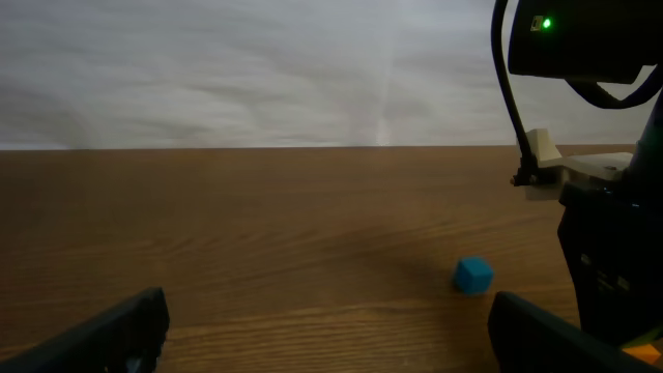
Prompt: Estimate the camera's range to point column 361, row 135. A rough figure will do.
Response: 66 centimetres

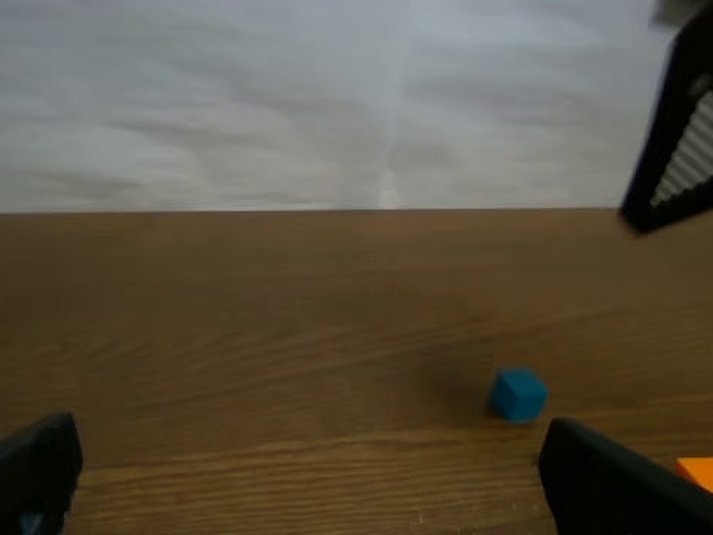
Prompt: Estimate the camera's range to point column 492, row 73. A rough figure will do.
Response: 63 centimetres

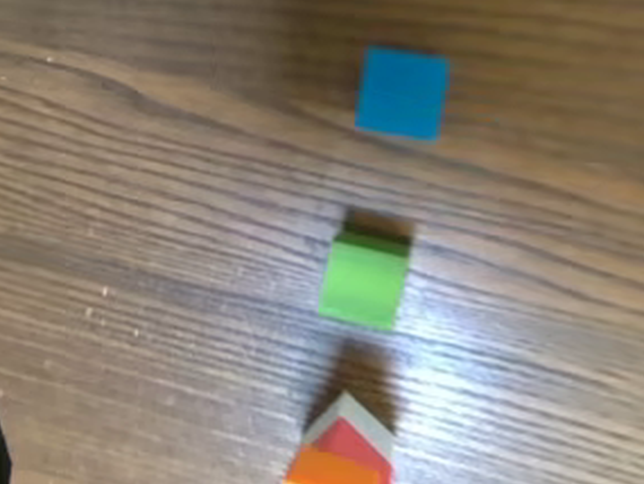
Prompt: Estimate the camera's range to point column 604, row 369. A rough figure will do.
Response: 26 centimetres

